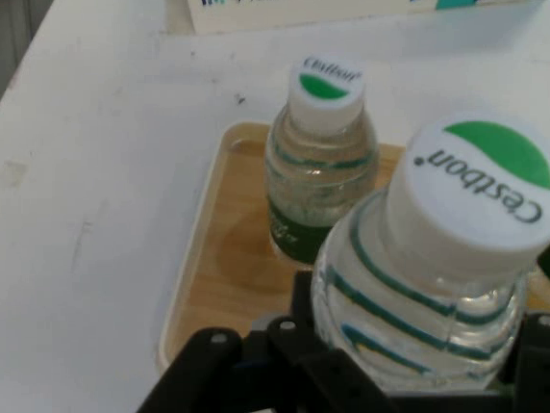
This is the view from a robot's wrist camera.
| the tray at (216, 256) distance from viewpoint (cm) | 40.4 |
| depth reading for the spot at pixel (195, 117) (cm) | 45.4 |
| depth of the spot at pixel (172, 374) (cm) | 12.0 |
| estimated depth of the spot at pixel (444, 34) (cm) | 47.8 |
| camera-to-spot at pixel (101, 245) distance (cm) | 41.3 |
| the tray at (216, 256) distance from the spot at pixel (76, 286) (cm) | 9.7 |
